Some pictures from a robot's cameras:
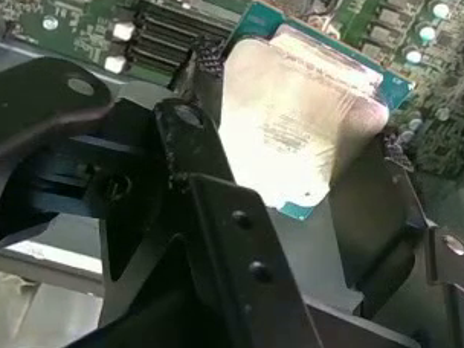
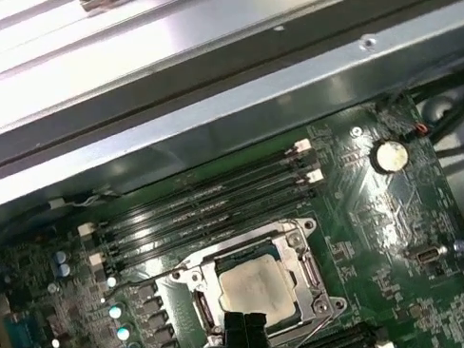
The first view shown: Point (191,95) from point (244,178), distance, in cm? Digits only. 4
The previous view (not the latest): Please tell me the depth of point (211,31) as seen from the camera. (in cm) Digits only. 33
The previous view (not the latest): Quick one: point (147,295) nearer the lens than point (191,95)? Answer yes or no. yes
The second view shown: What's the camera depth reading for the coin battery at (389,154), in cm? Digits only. 25
